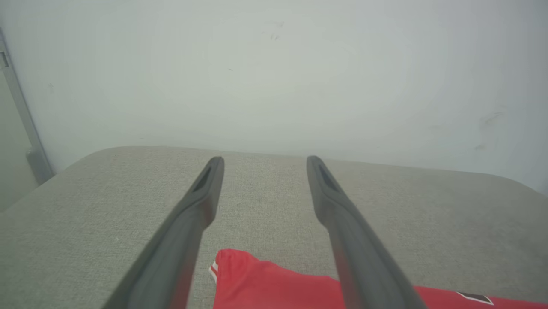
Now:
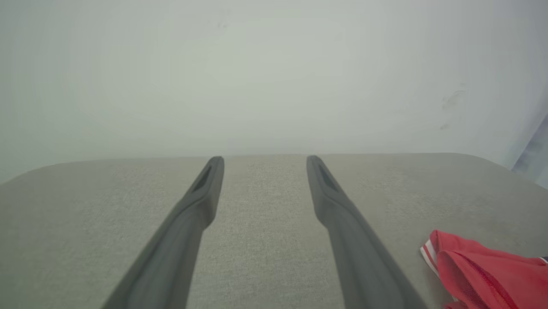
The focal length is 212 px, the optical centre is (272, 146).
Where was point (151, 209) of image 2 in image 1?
hidden
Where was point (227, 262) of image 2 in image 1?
[281, 244]
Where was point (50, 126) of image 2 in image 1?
[114, 115]
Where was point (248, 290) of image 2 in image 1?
[300, 269]
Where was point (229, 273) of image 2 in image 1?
[283, 253]
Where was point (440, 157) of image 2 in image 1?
[474, 177]
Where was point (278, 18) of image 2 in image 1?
[326, 33]
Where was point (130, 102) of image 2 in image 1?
[185, 100]
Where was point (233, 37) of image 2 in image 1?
[282, 48]
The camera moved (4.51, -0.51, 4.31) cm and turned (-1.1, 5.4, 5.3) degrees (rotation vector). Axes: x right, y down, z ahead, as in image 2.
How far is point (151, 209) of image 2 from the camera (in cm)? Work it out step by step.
Match in image 1: hidden, so can't triangulate
Depth ≈ 28.5 cm
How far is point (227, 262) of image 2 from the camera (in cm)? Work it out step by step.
Match in image 1: (281, 244)
Lens distortion: small
With the camera's turn undone = (281, 244) rotated by (1.1, -5.4, -5.3) degrees = (270, 239)
Shift in x = 270 - 227 = 43 px
Pixels from centre = 270 - 272 = -2 px
Depth = (focal length · move right - pixels from centre · move ahead) / shift = (212 · 4.51 - (-2) · 4.31) / 43 = (956.12 - (-8.62)) / 43 = 964.74 / 43 = 22.4 cm
